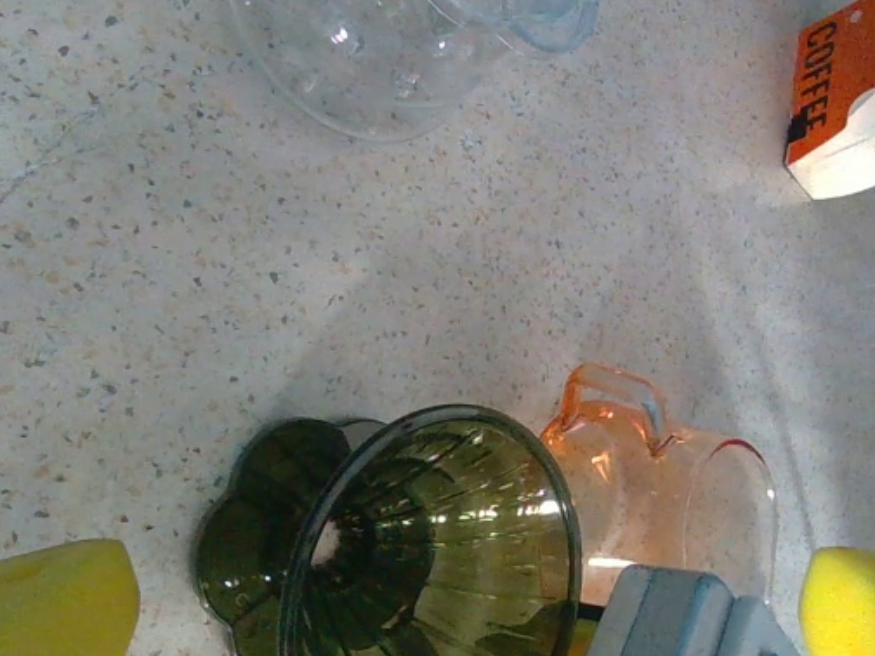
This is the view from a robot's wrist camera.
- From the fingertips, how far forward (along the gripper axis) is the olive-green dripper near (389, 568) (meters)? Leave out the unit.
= 0.112
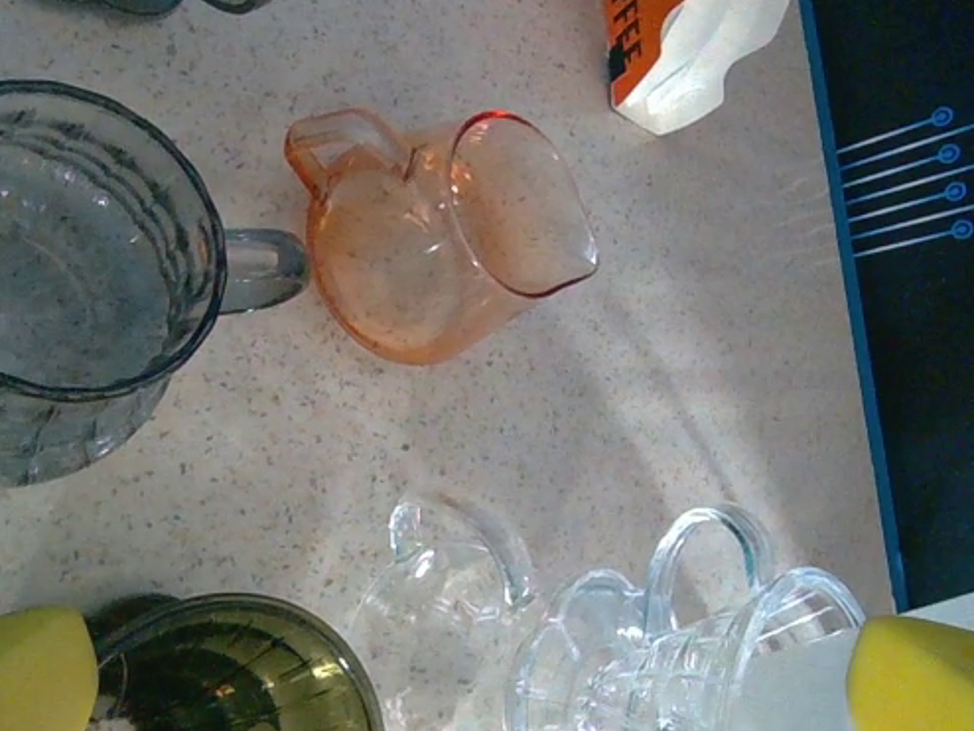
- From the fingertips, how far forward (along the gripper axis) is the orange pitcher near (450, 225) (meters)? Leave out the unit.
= 0.204
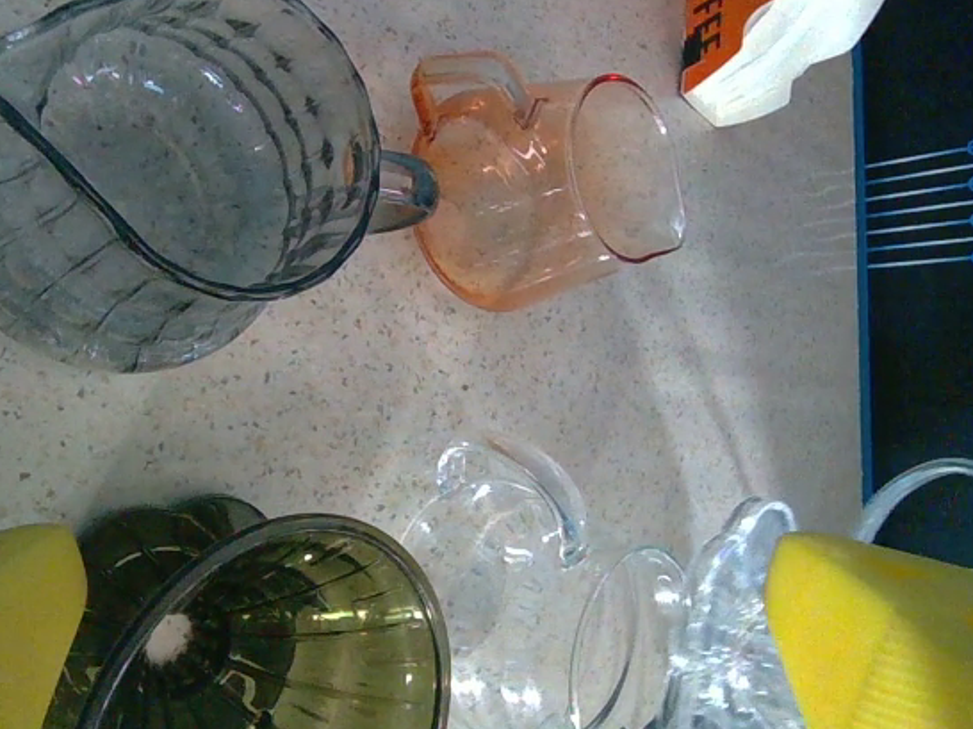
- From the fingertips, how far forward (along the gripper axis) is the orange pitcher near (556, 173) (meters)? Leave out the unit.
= 0.186
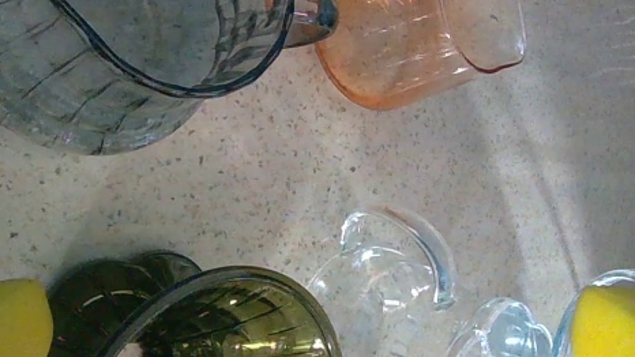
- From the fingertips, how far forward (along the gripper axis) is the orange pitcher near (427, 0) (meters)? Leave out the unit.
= 0.182
